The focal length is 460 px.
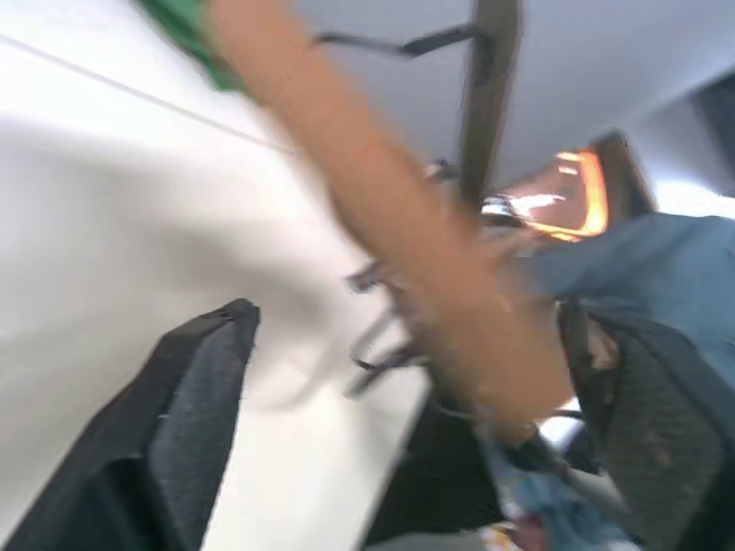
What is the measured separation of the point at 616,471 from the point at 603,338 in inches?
0.91

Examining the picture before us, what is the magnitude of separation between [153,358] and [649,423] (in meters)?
0.08

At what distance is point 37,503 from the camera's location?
0.190 feet

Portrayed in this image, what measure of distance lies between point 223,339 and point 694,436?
75mm

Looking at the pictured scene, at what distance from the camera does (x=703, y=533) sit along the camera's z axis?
61 mm

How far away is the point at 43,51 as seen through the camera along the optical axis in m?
0.25

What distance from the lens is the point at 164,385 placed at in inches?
2.56

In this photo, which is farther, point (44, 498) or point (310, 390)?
point (310, 390)

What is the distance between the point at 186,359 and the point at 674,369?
0.07m

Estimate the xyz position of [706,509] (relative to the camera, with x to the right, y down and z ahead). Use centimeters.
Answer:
(4.5, 3.1, 6.0)

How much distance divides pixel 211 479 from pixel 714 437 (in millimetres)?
75

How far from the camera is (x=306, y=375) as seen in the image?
35.9cm

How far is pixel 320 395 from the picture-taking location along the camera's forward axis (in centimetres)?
37.0

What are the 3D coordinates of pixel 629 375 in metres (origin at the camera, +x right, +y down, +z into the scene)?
(0.044, 0.016, 0.075)

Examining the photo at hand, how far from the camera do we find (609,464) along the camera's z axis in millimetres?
80

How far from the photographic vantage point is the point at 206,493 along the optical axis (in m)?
0.07

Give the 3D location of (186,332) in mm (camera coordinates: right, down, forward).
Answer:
(-31, 9, 77)

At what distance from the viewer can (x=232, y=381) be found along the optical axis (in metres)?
0.09

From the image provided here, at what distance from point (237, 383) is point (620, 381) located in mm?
71
